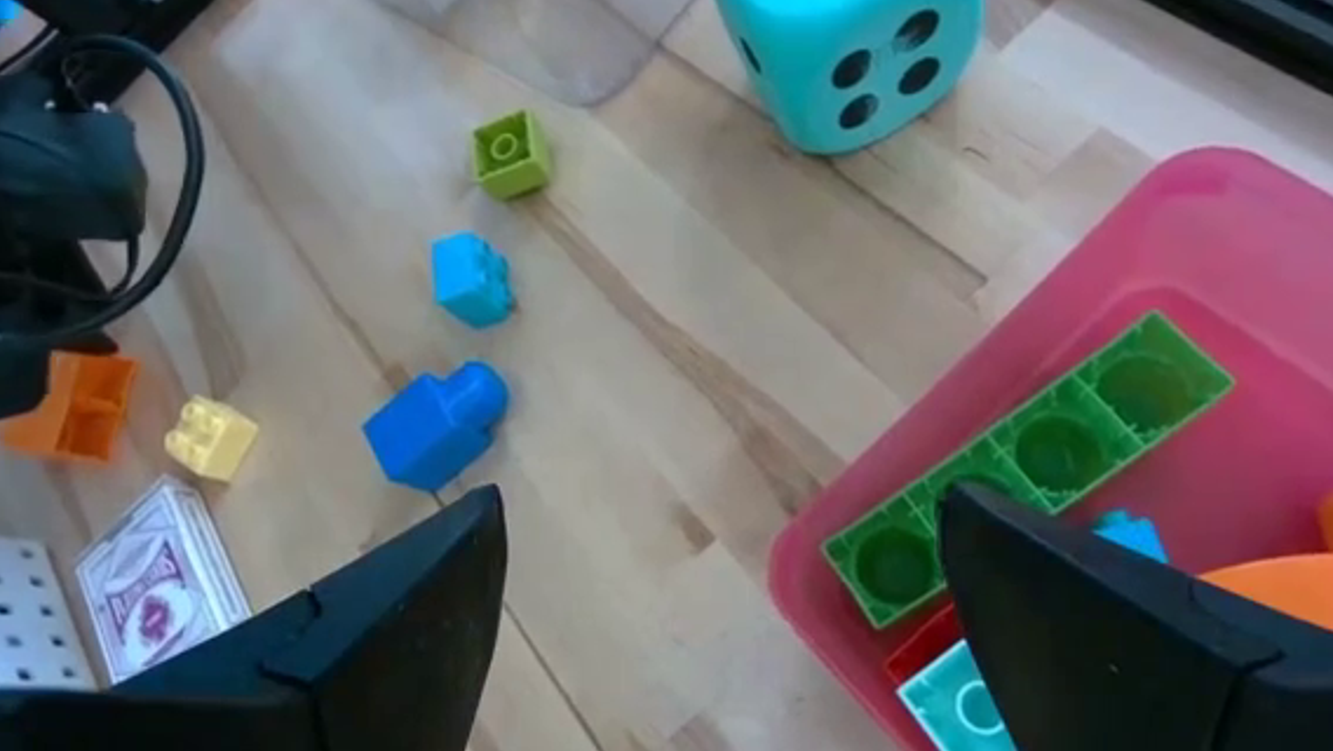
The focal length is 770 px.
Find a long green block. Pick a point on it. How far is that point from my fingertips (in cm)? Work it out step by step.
Where the fingertips would meet: pixel (741, 530), depth ≈ 10.9 cm
Long green block: pixel (1024, 463), depth ≈ 24.2 cm
Forward = object depth − fingertip depth = 24.2 − 10.9 = 13.3 cm
Right of the fingertips ≈ 10.3 cm
Down from the fingertips ≈ 0.2 cm
Distance = √(forward² + right² + down²) = √(13.3² + 10.3² + 0.2²) = 16.8 cm
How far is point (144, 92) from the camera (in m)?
0.52
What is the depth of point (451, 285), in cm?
33.6
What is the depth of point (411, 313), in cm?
38.2
